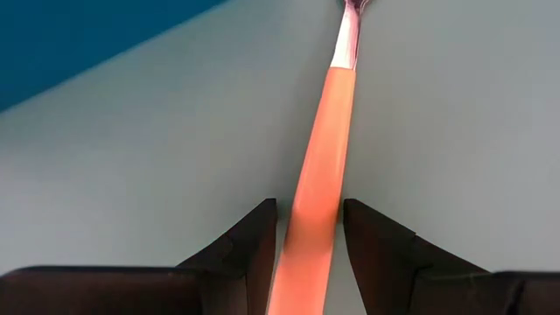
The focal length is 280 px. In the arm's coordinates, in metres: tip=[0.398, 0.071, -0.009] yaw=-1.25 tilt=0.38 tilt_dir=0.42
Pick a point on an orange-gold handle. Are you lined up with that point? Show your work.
Orange-gold handle: pixel (301, 236)
Going straight down, the gripper lands at: (308, 209)
Offset right in the picture ≈ -0.003 m
Offset up in the picture ≈ -0.009 m
Picture right, in the arm's axes = (cos(yaw), sin(yaw)) = (cos(-1.25), sin(-1.25)) = (0.315, -0.949)
Picture up, in the arm's axes = (-sin(yaw), cos(yaw)) = (0.949, 0.315)
Move = offset right × picture right + offset up × picture up = -0.003 × (0.315, -0.949) + (-0.009) × (0.949, 0.315) = (-0.009, 0.000) m
New position = tip + move = (0.398, 0.071) + (-0.009, 0.000) = (0.389, 0.071) m
Distance to move = √((-0.009)² + 0.000²) = 0.009 m
Lined up (within 0.02 m)? 0.009 < 0.02, so yes
